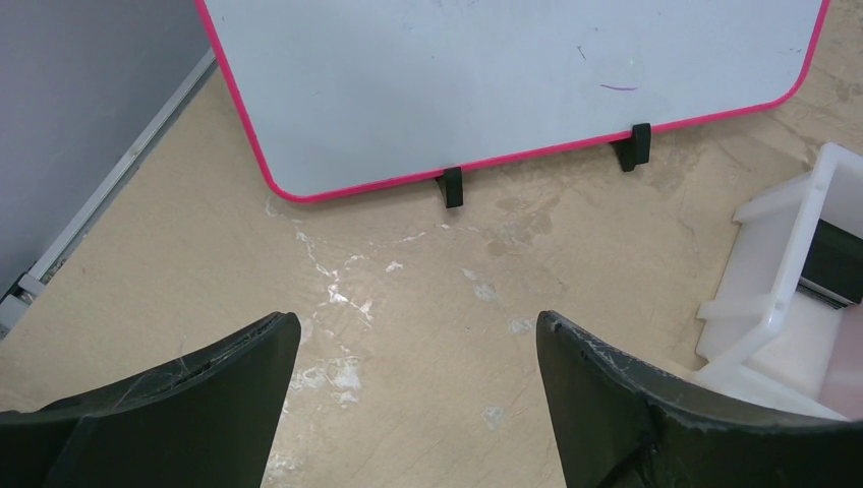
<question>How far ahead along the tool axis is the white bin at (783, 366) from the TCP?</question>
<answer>7.7 centimeters</answer>
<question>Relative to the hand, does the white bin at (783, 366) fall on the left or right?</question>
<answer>right</answer>
